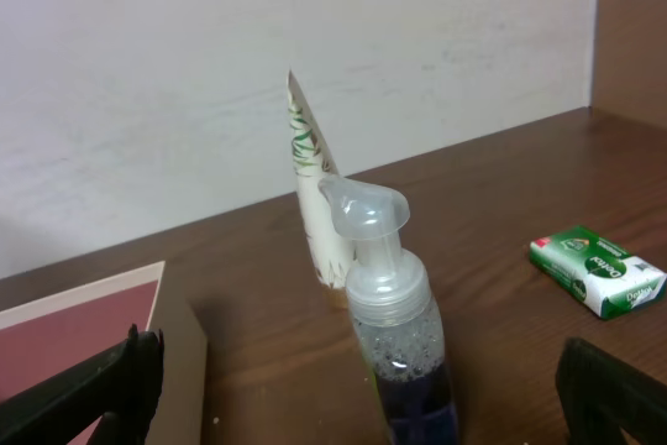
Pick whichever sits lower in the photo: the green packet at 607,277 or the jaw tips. the jaw tips
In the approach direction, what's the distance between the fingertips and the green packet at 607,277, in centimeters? around 18.4 cm
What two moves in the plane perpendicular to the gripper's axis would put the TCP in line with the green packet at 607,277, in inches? right by 7.3 in; down by 3.6 in
